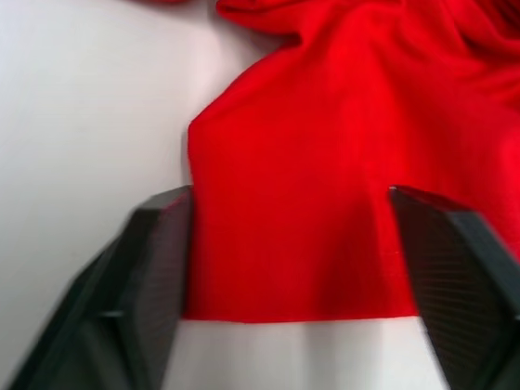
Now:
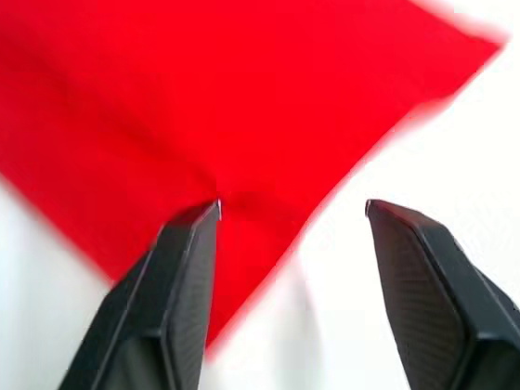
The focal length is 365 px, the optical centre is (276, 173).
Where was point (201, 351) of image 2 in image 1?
on the gripper
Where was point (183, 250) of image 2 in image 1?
on the gripper
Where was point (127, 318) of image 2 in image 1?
on the gripper
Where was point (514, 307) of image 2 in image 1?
on the gripper
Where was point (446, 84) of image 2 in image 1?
out of view
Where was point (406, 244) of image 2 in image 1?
on the gripper
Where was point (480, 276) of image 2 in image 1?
on the gripper
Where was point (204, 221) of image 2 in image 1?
on the gripper
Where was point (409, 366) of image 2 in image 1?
on the gripper
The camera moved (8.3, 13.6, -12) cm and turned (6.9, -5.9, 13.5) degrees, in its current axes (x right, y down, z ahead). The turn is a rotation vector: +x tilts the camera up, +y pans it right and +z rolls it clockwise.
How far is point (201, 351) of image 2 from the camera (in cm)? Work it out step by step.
Match in image 1: it moves with the camera, so can't triangulate
Depth ≈ 7.3 cm
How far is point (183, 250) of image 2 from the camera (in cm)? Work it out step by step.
Match in image 1: it moves with the camera, so can't triangulate
Depth ≈ 6.8 cm
